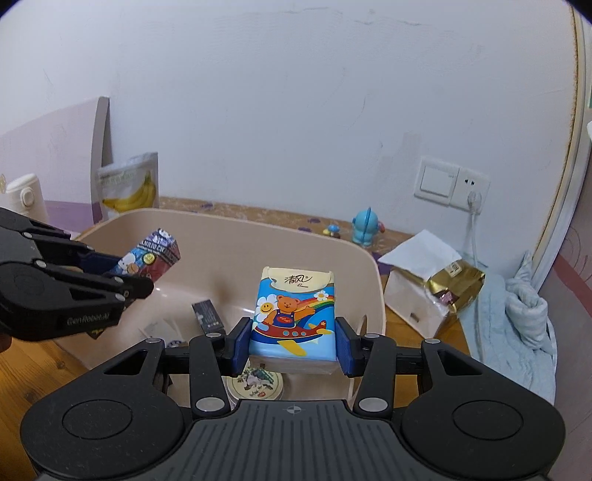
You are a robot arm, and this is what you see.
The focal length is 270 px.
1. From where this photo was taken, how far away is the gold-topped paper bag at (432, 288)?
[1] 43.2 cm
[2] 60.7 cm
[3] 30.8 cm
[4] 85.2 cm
3
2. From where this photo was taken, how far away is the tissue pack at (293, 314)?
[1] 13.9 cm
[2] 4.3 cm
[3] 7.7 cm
1
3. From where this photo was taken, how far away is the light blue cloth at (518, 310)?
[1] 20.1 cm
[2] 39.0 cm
2
